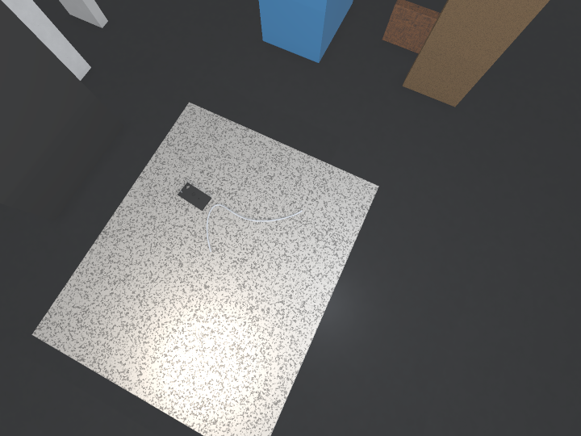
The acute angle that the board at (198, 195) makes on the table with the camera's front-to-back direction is 58°.
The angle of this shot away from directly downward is 15°.
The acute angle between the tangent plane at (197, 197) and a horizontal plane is 2°.
